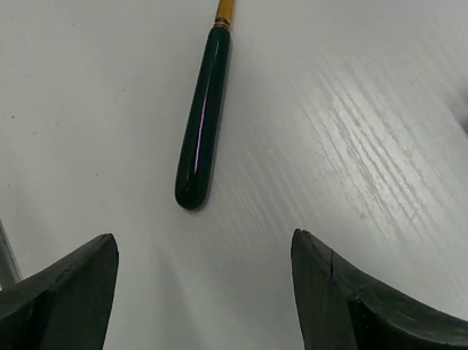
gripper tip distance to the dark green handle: 0.07 meters
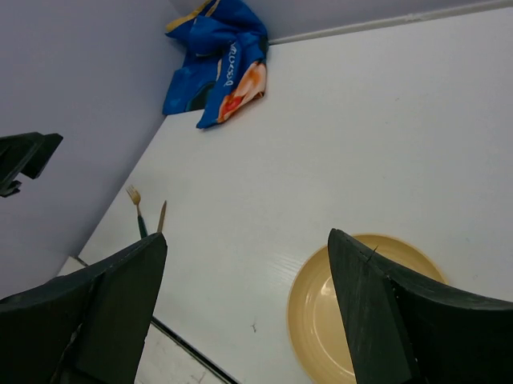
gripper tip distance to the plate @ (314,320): 0.31 meters
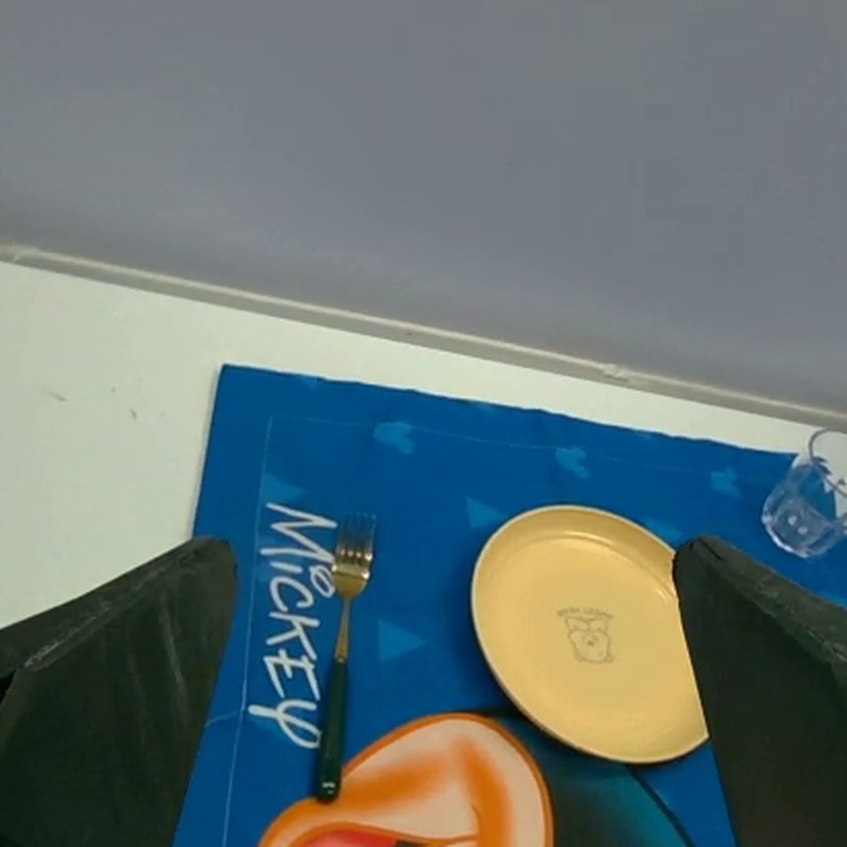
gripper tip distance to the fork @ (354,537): 0.43 meters
